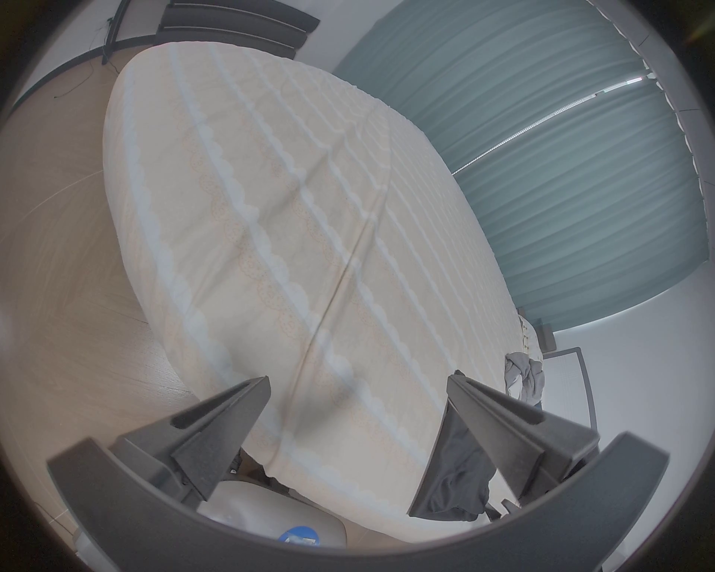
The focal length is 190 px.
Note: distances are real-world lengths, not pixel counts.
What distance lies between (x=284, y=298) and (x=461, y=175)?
67.31 inches

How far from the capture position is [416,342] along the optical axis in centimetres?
24.3

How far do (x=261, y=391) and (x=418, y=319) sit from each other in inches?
8.81

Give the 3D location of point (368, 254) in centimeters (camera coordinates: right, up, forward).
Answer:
(1.4, 3.8, 23.4)

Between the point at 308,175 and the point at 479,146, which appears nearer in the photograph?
the point at 308,175

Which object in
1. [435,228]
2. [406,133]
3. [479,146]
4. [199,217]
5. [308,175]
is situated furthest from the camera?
[479,146]

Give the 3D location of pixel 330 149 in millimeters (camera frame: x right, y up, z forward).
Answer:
(-38, 203, 250)

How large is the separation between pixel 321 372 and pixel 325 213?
0.163 metres

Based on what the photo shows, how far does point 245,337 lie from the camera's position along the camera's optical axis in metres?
0.121

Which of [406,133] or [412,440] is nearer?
[412,440]

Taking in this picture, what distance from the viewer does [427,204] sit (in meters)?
0.452

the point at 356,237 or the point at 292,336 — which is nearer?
the point at 292,336

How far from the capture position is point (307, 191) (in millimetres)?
198

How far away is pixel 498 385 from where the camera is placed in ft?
1.488

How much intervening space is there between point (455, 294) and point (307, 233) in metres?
0.332

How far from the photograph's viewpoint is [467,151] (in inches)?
46.57

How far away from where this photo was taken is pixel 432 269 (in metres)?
0.345

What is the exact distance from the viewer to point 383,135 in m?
0.437

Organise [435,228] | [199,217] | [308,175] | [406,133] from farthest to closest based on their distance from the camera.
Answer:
[406,133] → [435,228] → [308,175] → [199,217]

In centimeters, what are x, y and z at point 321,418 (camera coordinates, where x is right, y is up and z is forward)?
(-2.8, -10.5, 13.3)

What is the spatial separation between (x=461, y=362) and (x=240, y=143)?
459 mm

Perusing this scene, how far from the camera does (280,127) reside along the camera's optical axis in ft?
0.658

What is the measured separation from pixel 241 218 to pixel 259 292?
0.065 metres
